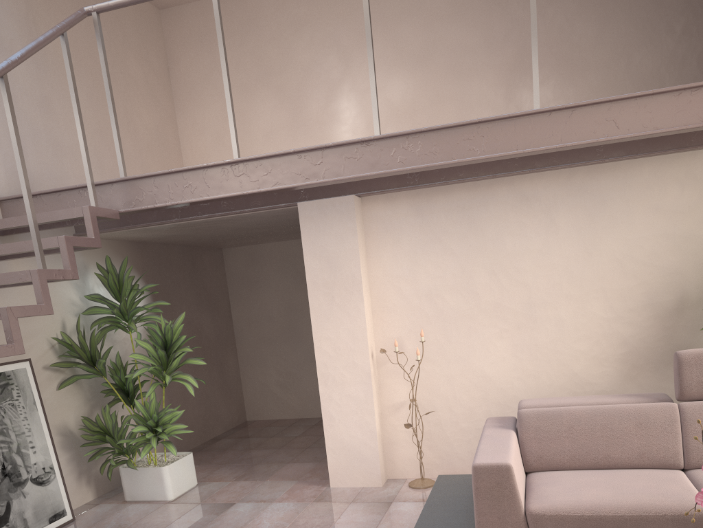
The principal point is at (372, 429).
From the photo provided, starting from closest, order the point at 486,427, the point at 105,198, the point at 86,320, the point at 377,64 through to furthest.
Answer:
the point at 486,427
the point at 105,198
the point at 86,320
the point at 377,64

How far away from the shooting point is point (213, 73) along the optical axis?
6.11 metres

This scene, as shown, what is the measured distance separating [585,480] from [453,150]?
1.91 m

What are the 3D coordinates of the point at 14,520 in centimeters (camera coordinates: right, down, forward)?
(-229, 58, 398)

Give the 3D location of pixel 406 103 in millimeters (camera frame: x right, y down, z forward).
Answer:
(316, -3017, 5749)

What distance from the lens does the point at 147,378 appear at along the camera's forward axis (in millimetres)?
5692

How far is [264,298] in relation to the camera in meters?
7.16

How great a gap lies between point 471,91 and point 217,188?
119 inches

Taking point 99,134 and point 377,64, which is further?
point 377,64

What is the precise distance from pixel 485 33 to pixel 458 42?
244mm

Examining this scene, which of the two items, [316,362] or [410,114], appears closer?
[316,362]

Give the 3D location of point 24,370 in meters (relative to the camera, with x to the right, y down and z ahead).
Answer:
(-2.34, -0.41, 4.19)

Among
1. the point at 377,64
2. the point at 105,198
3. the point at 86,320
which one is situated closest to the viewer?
the point at 105,198

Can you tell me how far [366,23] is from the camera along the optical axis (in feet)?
11.0

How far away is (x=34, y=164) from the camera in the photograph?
4.48 m

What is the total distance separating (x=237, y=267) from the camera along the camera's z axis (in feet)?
23.5

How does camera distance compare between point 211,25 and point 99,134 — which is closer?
point 99,134

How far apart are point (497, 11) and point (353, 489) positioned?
14.2 ft

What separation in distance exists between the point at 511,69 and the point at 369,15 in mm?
2638

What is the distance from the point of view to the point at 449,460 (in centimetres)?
457

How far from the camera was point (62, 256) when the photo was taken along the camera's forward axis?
351 centimetres

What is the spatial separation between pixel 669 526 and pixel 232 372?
18.2 ft

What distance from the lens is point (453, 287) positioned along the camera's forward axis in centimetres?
427
